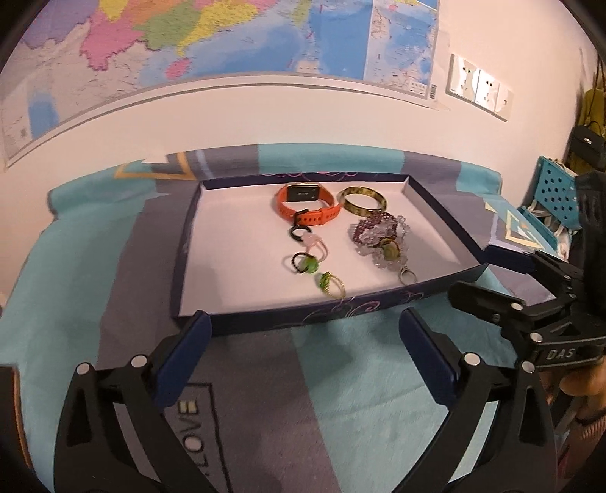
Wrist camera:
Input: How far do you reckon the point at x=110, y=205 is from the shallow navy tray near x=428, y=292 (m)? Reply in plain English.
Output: Measured in 3D, the distance from the point at x=110, y=205 to the shallow navy tray near x=428, y=292 is 0.439 m.
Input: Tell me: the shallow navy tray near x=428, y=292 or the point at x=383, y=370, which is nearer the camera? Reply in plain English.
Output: Of the shallow navy tray near x=428, y=292 and the point at x=383, y=370, the shallower in depth is the point at x=383, y=370.
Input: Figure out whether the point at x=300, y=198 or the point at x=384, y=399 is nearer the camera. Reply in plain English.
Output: Of the point at x=384, y=399 and the point at x=300, y=198, nearest the camera position is the point at x=384, y=399.
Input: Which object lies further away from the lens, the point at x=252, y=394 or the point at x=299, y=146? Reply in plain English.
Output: When the point at x=252, y=394 and the point at x=299, y=146 are compared by camera distance, the farther is the point at x=299, y=146.
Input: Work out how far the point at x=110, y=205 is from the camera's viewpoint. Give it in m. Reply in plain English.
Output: The camera is separated from the point at x=110, y=205 by 0.270 m.
